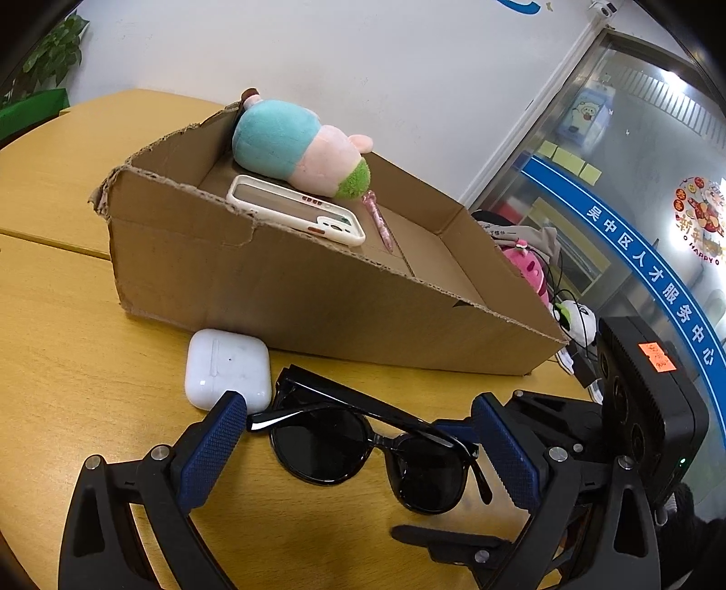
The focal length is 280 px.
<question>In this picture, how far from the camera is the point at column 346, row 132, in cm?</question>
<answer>76.4 centimeters.</answer>
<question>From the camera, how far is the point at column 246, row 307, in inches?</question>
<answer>4.7 inches.</answer>
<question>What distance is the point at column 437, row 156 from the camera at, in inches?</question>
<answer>35.0 inches.</answer>
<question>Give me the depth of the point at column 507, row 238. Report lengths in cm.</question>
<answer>65.0 centimeters.</answer>
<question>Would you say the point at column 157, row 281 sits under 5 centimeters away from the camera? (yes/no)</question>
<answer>No.</answer>
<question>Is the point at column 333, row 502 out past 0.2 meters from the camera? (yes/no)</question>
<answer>No.</answer>
